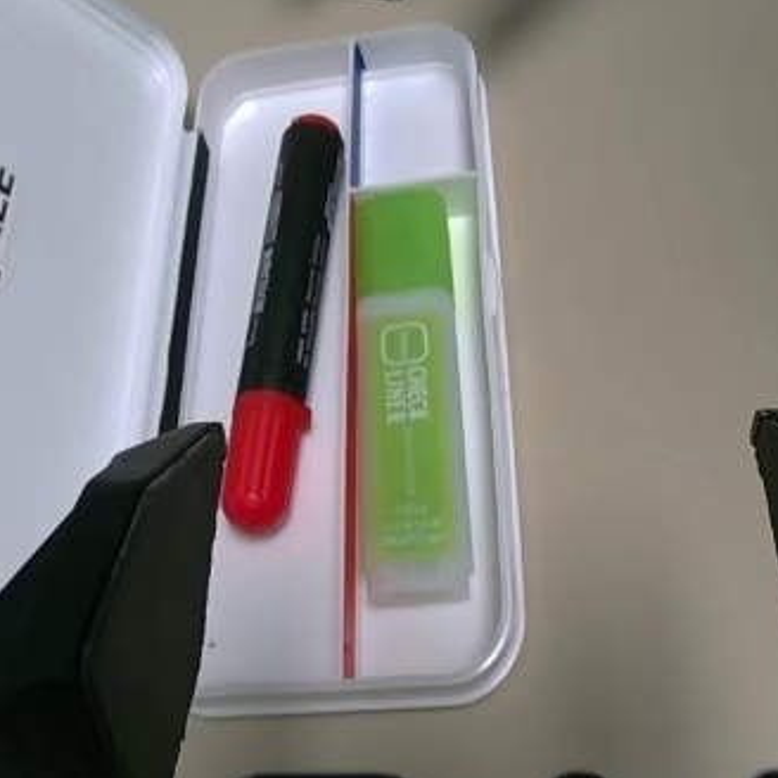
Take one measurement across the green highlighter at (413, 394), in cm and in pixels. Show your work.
Physical size ≈ 2.4 cm
Opposite edges: (360, 397), (459, 392)
Size in pixels = √((459 - 360)² + (397 - 392)²) = 99 px
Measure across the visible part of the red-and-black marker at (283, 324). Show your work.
Physical size ≈ 1.8 cm
Opposite edges: (249, 319), (317, 329)
Size in pixels = √((317 - 249)² + (329 - 319)²) = 69 px
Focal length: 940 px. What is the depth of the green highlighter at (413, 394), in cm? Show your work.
Distance from the camera = focal length · physical size / size in pixels = 940 · 2.4 / 99 = 22.8 cm
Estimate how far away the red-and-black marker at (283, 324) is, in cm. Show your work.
Distance from the camera = focal length · physical size / size in pixels = 940 · 1.8 / 69 = 24.5 cm
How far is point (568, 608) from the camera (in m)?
0.209
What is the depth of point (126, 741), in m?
0.089
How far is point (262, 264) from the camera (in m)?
0.251
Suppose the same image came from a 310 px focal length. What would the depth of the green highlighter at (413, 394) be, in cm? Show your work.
Distance from the camera = focal length · physical size / size in pixels = 310 · 2.4 / 99 = 7.5 cm
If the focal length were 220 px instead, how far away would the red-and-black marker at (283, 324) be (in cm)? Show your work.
Distance from the camera = focal length · physical size / size in pixels = 220 · 1.8 / 69 = 5.7 cm
